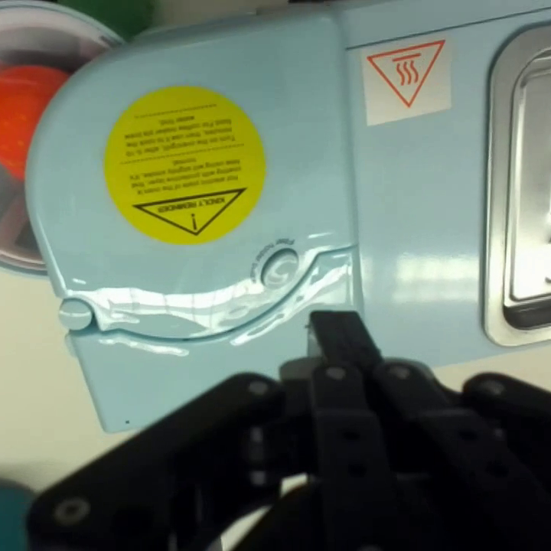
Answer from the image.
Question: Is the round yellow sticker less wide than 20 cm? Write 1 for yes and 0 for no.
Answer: 1

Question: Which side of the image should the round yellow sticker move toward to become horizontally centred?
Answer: right

